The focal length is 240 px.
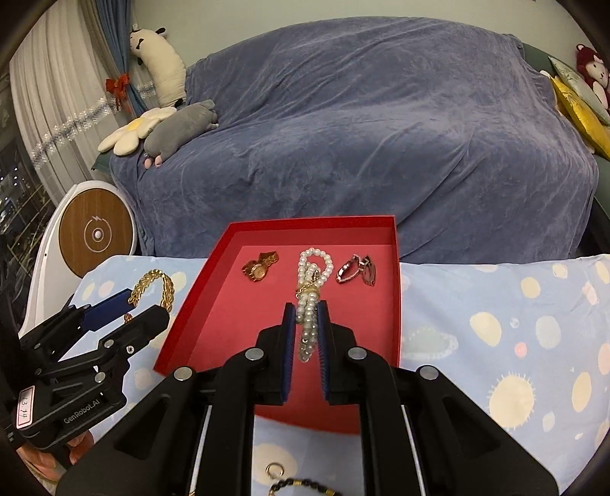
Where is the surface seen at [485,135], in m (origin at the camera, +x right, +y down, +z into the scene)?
(0.560, -0.347, 0.506)

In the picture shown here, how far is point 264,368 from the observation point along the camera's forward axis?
7.3 cm

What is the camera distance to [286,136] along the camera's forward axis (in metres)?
0.723

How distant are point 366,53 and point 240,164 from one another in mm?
748

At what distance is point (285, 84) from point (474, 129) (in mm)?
819

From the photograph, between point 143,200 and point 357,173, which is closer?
point 357,173

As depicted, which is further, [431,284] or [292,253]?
[292,253]

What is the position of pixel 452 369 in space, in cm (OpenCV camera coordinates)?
(14.4, 12.0, 17.4)

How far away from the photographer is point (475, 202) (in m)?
0.565

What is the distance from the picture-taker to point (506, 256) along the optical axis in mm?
572

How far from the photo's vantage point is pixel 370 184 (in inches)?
25.70

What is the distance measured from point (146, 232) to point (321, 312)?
1294 mm

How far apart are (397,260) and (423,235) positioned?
517 mm

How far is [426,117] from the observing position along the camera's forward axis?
62.1 centimetres

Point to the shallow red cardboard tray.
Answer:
[396, 305]

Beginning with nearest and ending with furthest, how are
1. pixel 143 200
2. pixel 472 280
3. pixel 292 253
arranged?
pixel 472 280
pixel 292 253
pixel 143 200

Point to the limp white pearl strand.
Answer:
[311,293]

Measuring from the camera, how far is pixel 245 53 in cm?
96.4

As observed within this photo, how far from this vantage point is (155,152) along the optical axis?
0.896m
